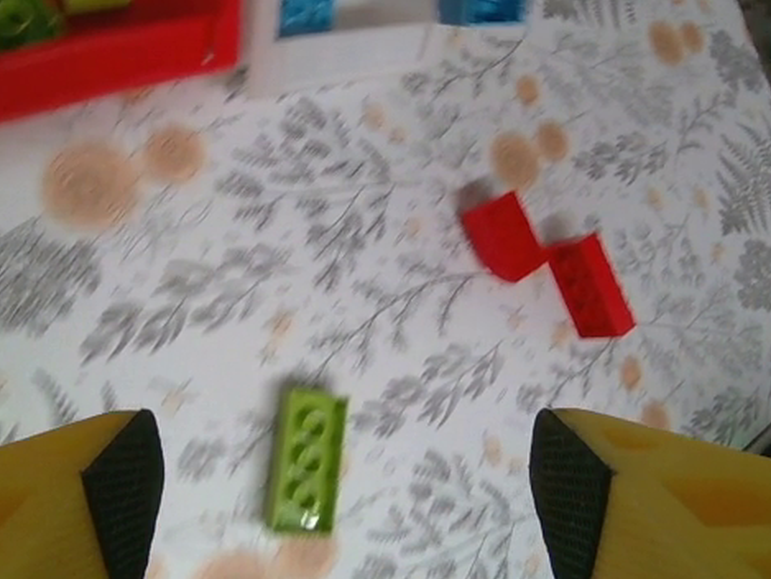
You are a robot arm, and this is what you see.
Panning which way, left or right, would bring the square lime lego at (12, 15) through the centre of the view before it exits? left
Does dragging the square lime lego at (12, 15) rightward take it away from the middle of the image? no
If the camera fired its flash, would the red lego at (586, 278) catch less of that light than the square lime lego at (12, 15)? yes
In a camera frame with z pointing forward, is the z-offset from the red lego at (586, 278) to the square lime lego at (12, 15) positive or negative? negative
